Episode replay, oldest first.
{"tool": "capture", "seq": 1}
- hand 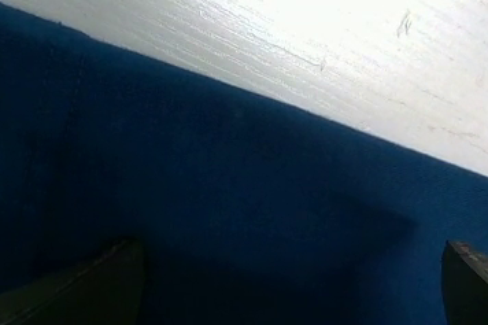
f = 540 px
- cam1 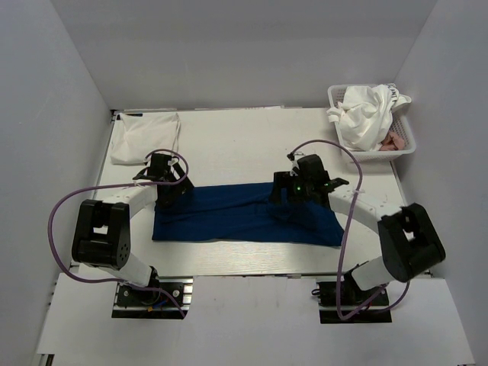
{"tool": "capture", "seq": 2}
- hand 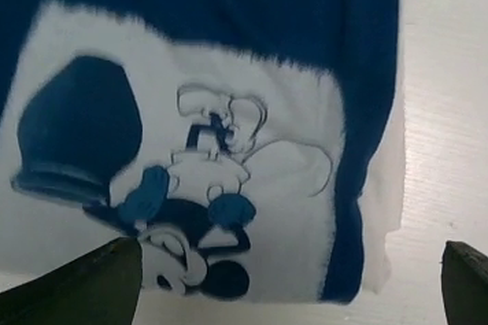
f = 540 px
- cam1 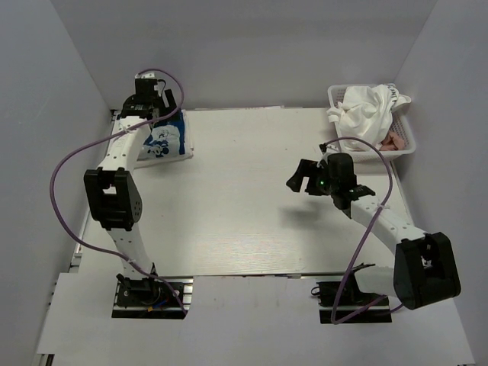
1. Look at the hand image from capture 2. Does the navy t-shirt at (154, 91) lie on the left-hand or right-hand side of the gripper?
For the navy t-shirt at (154, 91), it's left.
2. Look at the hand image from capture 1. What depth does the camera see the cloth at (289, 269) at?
15.9 cm or so.
